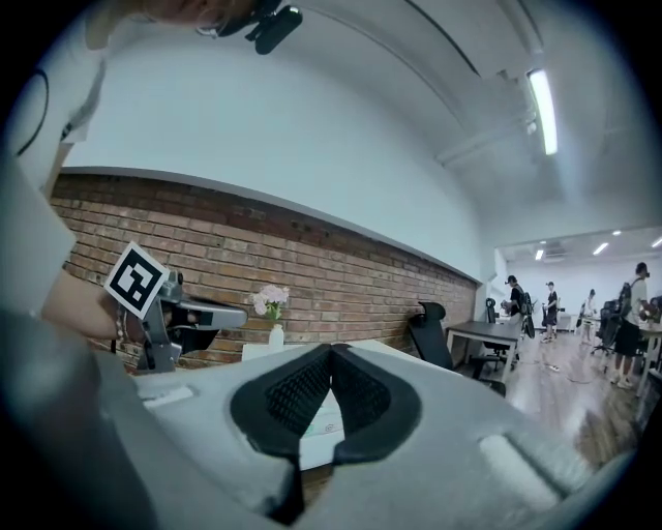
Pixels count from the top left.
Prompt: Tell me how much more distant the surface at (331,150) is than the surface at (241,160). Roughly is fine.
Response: 23 cm

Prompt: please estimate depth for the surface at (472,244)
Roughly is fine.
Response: 189 cm

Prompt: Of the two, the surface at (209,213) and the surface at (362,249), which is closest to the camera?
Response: the surface at (209,213)

